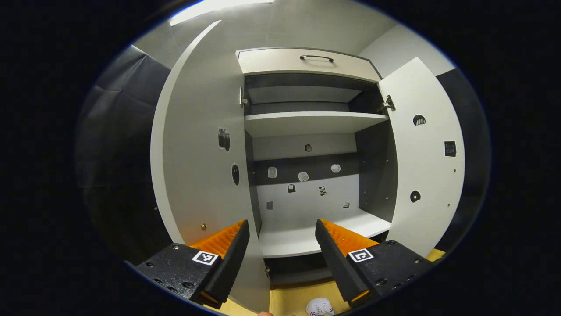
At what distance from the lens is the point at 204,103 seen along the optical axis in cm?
13.2

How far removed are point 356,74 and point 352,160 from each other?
0.442 m

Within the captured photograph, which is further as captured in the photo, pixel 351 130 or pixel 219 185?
pixel 351 130

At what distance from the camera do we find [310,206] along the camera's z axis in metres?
0.595

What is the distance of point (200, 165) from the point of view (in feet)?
0.411

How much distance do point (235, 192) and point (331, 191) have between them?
0.504m

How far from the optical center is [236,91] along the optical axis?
10.84 inches

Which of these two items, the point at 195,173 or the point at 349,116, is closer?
the point at 195,173

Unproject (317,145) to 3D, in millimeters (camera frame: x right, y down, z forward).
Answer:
(168, -79, 614)

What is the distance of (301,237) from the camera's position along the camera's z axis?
1.428ft

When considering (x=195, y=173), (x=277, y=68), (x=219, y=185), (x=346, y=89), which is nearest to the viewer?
(x=195, y=173)

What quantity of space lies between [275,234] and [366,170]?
49.6 centimetres

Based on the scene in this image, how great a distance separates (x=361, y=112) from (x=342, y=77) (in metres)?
0.234

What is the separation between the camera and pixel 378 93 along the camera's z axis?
0.380 m

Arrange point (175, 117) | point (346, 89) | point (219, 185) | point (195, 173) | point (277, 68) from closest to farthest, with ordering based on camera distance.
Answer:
point (175, 117) → point (195, 173) → point (219, 185) → point (277, 68) → point (346, 89)

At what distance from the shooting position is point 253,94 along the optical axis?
19.57 inches

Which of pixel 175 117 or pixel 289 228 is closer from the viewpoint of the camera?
pixel 175 117

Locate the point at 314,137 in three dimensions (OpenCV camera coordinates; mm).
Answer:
(151, -122, 616)

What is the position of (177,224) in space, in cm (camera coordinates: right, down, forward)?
(-7.5, 5.2, 7.1)

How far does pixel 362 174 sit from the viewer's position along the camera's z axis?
1.904ft

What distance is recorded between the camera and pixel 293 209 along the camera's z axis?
59.1 cm

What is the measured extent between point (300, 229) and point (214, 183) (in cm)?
47.7

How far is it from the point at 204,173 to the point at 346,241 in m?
0.151
